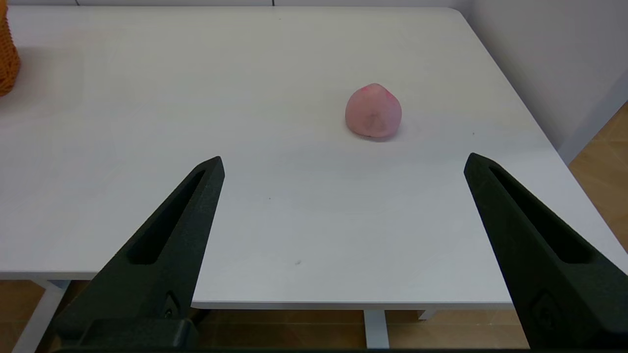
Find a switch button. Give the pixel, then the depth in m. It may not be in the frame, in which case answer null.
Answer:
null
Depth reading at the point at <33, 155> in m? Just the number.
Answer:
0.342
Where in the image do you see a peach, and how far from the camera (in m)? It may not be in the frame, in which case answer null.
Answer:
<374, 111>, 0.365 m
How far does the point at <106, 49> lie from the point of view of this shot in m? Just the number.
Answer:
0.503
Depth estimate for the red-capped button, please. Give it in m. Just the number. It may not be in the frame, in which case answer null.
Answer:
null
